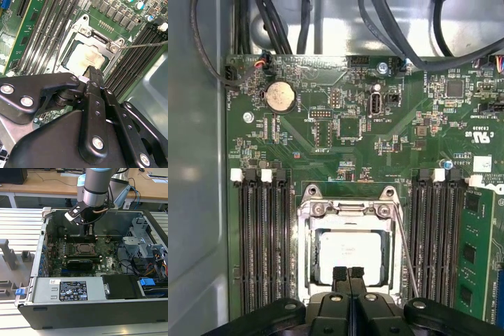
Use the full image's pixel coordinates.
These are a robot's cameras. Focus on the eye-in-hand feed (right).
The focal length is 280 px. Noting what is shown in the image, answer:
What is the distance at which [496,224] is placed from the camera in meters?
0.203

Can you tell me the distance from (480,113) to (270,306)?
18.2 centimetres

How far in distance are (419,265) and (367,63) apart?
0.491 ft

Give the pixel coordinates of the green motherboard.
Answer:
(342, 125)

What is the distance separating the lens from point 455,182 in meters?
0.188

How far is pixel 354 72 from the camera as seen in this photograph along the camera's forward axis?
0.196 metres

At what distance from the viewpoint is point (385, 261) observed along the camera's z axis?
199 mm

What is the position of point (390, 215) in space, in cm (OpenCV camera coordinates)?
(3.8, 3.4, 19.7)

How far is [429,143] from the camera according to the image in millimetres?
199

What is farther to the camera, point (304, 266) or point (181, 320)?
point (304, 266)

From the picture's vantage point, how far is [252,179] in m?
0.183

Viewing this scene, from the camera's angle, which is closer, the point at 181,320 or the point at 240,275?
the point at 181,320

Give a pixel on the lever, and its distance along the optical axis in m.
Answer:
(405,252), 0.202 m

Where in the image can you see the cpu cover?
[348,209]

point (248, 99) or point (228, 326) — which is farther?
point (248, 99)

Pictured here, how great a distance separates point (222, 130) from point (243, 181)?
0.130 feet

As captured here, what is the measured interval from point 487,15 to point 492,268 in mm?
188

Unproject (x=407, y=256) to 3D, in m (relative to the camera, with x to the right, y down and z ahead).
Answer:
(0.052, 0.064, 0.202)

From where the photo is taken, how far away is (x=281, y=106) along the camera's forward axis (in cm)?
19.2

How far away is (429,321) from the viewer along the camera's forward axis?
99 millimetres
